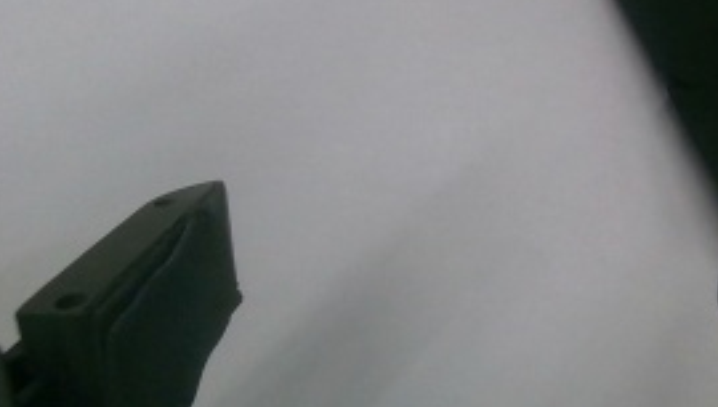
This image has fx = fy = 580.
Between the surface at (549, 110) and the surface at (370, 248), the one closer to the camera is the surface at (370, 248).
Between the surface at (99, 192) and the surface at (679, 75), the one closer to the camera is the surface at (99, 192).
The surface at (482, 187) sits 171 mm from the camera.
The estimated distance from the surface at (370, 248) to the surface at (144, 89) is 85 mm.
The camera sees the surface at (144, 89) at a depth of 180 mm.
The vector from the surface at (482, 187) to the surface at (690, 59) has a length of 95 mm.
The surface at (690, 59) is at a depth of 192 mm.
